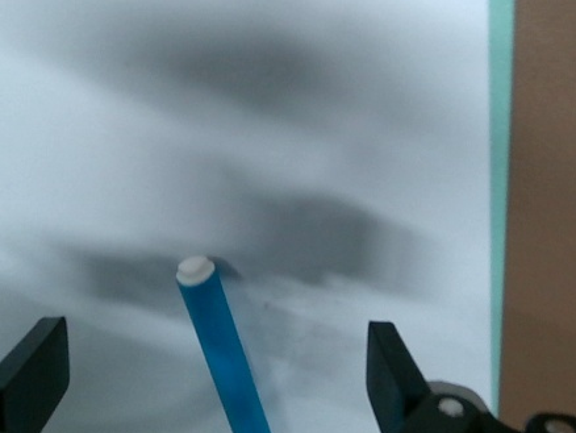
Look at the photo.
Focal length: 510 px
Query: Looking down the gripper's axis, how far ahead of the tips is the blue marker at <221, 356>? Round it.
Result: 3 cm
